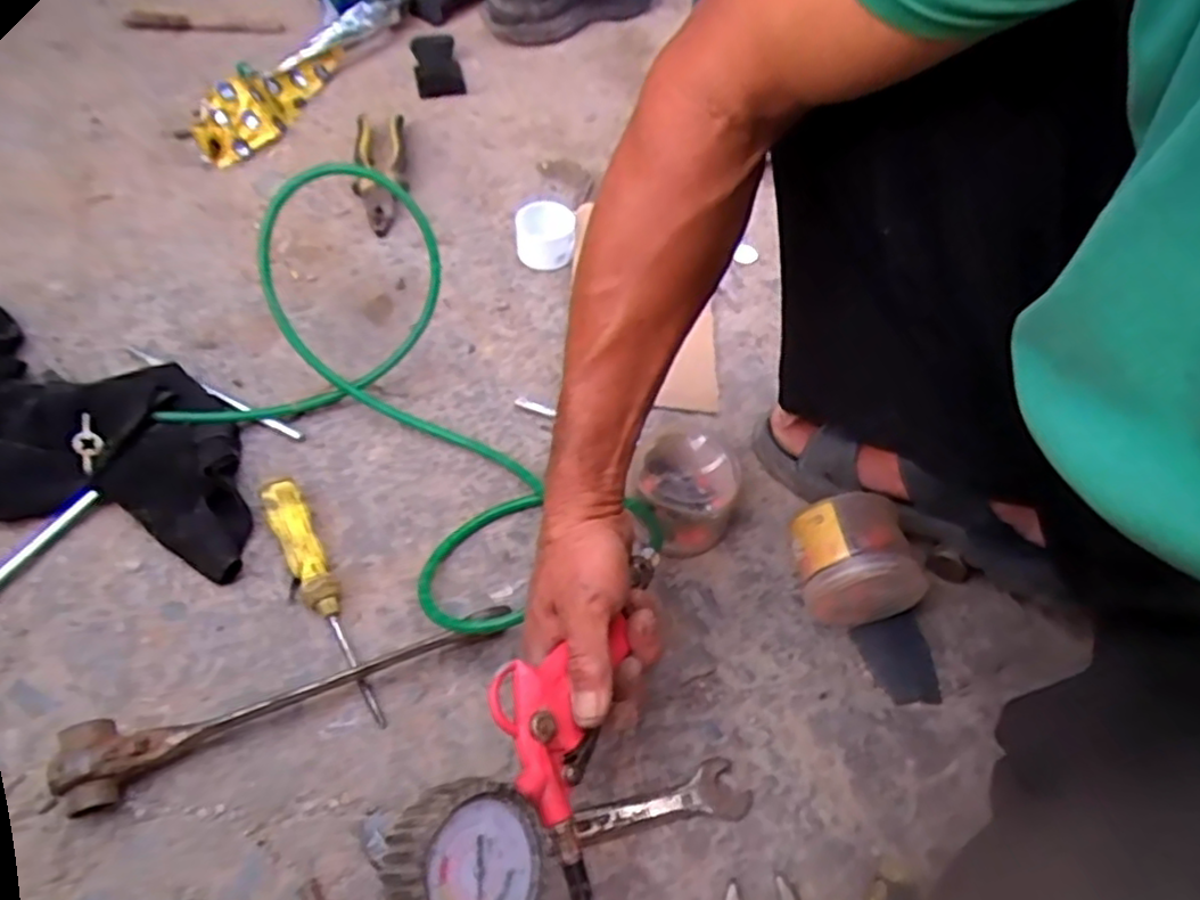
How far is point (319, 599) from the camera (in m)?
0.516
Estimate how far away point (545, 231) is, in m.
0.740
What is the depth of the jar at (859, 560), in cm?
55.0
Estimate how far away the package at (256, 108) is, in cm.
89.0
